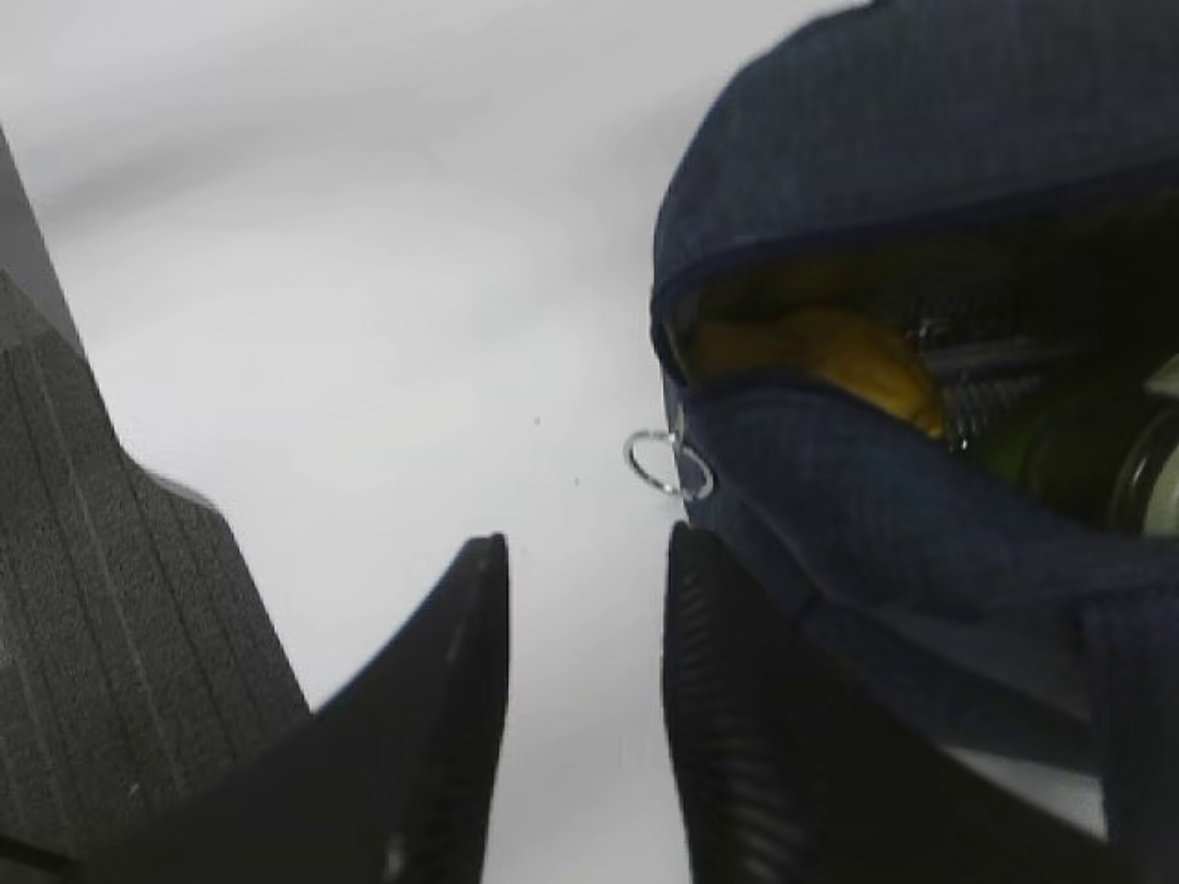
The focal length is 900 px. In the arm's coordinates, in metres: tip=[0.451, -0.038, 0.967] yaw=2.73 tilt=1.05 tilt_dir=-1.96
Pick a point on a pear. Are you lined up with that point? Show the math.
Pear: at (840, 348)
Spot straight below the gripper: (609, 854)
Error right in the picture ~ 0.082 m
Error up in the picture ~ 0.138 m
Picture right, in the arm's axes = (cos(yaw), sin(yaw)) = (cos(2.73), sin(2.73)) = (-0.916, 0.400)
Picture up, in the arm's axes = (-sin(yaw), cos(yaw)) = (-0.400, -0.916)
Move = error right * picture right + error up * picture up = 0.082 * (-0.916, 0.400) + 0.138 * (-0.400, -0.916) = (-0.130, -0.094) m
Goal = tip + move = (0.451, -0.038) + (-0.130, -0.094) = (0.321, -0.132) m
Distance to move = sqrt((-0.130)**2 + (-0.094)**2) = 0.160 m
Lined up (within 0.02 m)? 0.160 >= 0.02, so no
